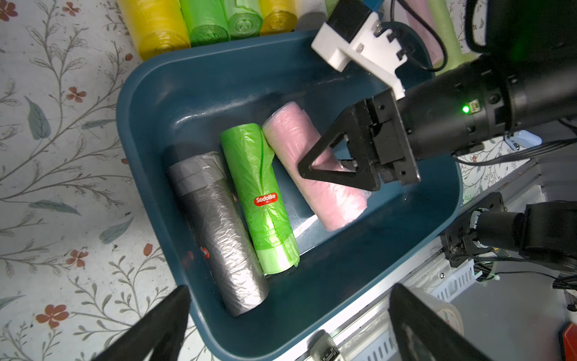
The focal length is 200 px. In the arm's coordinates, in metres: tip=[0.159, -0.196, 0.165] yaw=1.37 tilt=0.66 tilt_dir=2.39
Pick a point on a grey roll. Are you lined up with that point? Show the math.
Grey roll: at (218, 225)
Going straight down, the gripper lands at: (245, 245)
Offset right in the image ≈ -0.024 m
Offset up in the image ≈ 0.020 m
Image right, in the arm's axes = (cos(yaw), sin(yaw)) = (cos(1.37), sin(1.37)) = (0.199, 0.980)
Image up, in the arm's axes = (-sin(yaw), cos(yaw)) = (-0.980, 0.199)
Move = offset right × image right + offset up × image up = -0.024 × (0.199, 0.980) + 0.020 × (-0.980, 0.199) = (-0.024, -0.020) m
Goal = tip + move = (0.159, -0.196) + (-0.024, -0.020) = (0.135, -0.216) m
Distance to move = √((-0.024)² + (-0.020)²) = 0.031 m
Lined up (within 0.02 m)? 0.031 ≥ 0.02, so no
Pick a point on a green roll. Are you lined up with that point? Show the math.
Green roll: at (262, 193)
Going straight down, the gripper lands at: (245, 245)
Offset right in the image ≈ 0.015 m
Offset up in the image ≈ 0.047 m
Image right, in the arm's axes = (cos(yaw), sin(yaw)) = (cos(1.37), sin(1.37)) = (0.199, 0.980)
Image up, in the arm's axes = (-sin(yaw), cos(yaw)) = (-0.980, 0.199)
Move = offset right × image right + offset up × image up = 0.015 × (0.199, 0.980) + 0.047 × (-0.980, 0.199) = (-0.043, 0.024) m
Goal = tip + move = (0.159, -0.196) + (-0.043, 0.024) = (0.116, -0.172) m
Distance to move = √((-0.043)² + 0.024²) = 0.049 m
Lined up (within 0.02 m)? 0.049 ≥ 0.02, so no
